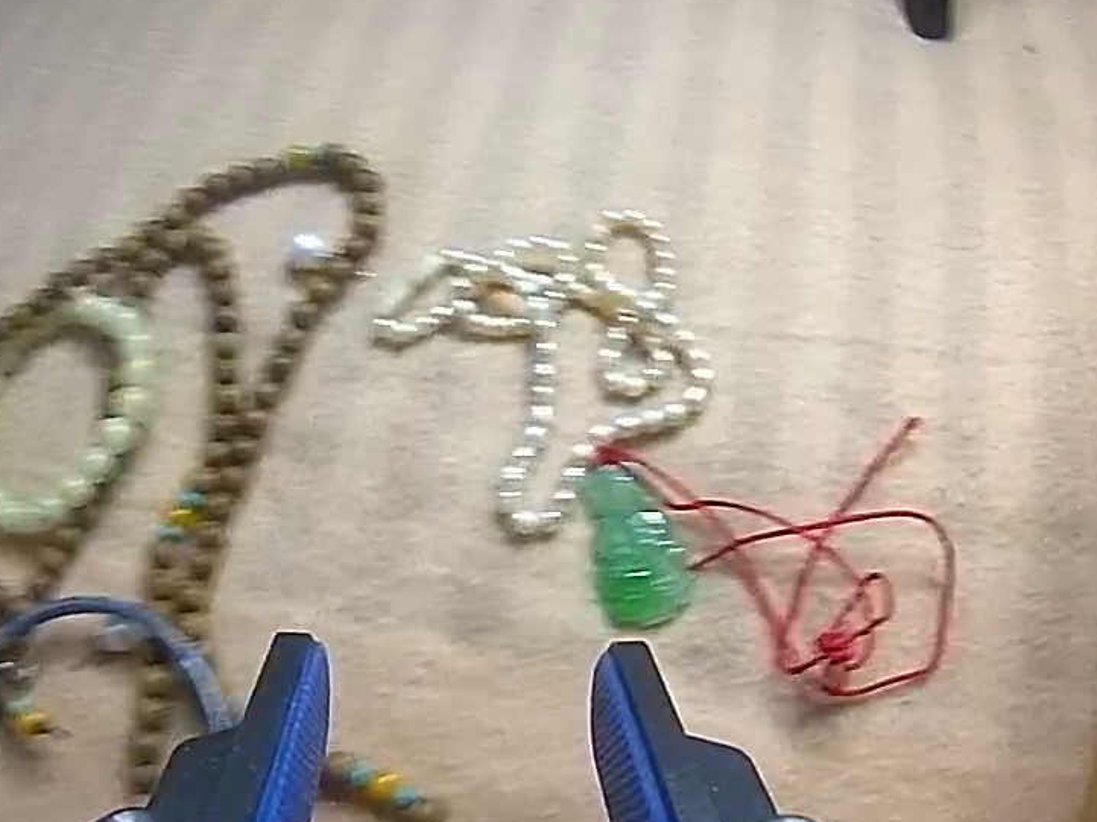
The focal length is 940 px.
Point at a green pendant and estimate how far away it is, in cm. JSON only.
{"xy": [637, 562], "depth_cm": 16.5}
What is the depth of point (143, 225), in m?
0.21
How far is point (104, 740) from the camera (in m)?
0.17
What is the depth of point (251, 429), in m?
0.19
